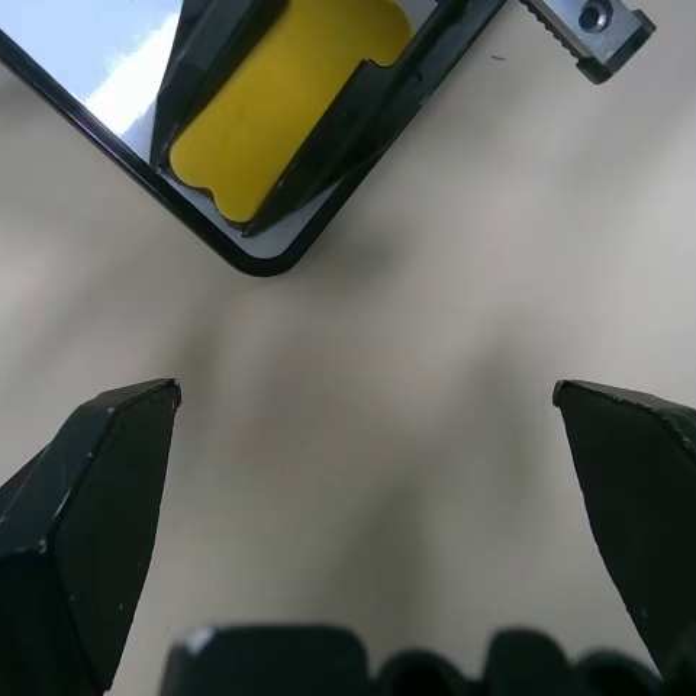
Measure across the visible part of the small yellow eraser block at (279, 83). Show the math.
Physical size: about 1.9 cm
Endpoints: (249, 55), (319, 120)
Size in pixels = sqrt((319 - 249)^2 + (120 - 55)^2) = 96 px
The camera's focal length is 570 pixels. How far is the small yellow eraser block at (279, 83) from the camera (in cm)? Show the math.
Depth = focal length * physical size / size in pixels = 570 * 1.9 / 96 = 11.3 cm
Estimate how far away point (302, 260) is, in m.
0.154
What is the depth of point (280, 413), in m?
0.142
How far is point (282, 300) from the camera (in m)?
0.151
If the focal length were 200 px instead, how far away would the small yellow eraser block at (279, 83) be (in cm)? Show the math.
Depth = focal length * physical size / size in pixels = 200 * 1.9 / 96 = 4.0 cm
